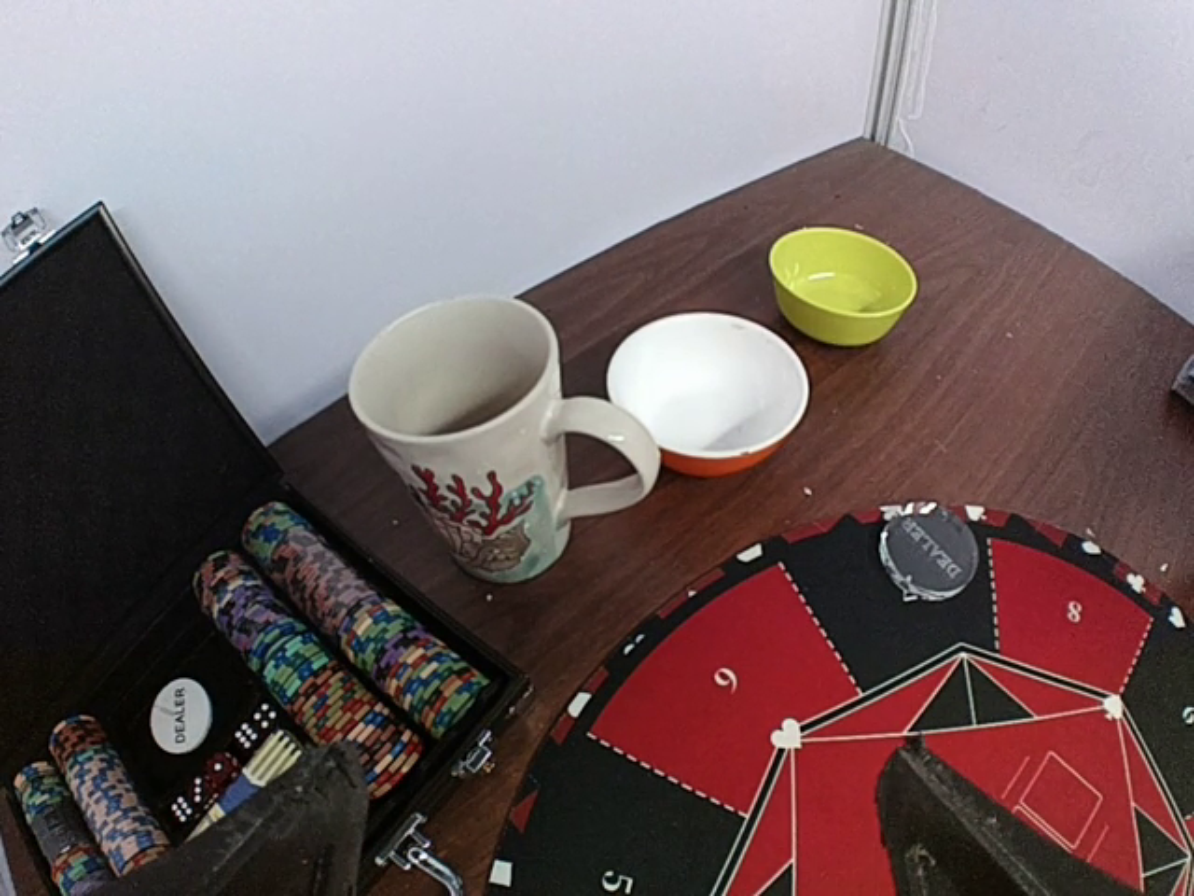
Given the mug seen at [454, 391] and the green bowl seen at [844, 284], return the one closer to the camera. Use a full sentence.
Looking at the mug seen at [454, 391] and the green bowl seen at [844, 284], what sits nearer the lens is the mug.
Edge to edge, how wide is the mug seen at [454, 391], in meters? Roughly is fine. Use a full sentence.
The mug seen at [454, 391] measures 0.08 m across.
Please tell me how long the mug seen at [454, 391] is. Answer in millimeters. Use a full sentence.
Judging from the image, the mug seen at [454, 391] is about 130 mm long.
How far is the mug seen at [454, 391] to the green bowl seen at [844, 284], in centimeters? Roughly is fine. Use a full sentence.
A string stretched from the mug seen at [454, 391] to the green bowl seen at [844, 284] would measure 33 cm.
